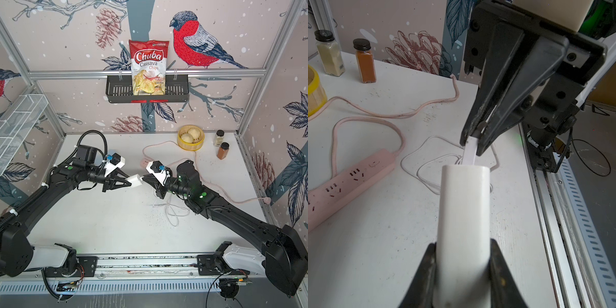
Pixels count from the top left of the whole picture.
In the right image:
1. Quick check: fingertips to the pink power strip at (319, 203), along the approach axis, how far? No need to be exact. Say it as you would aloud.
fifteen centimetres
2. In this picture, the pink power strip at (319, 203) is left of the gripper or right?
left
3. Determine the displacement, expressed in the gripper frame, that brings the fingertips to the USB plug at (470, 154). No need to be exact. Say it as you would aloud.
right one centimetre / up four centimetres / forward three centimetres
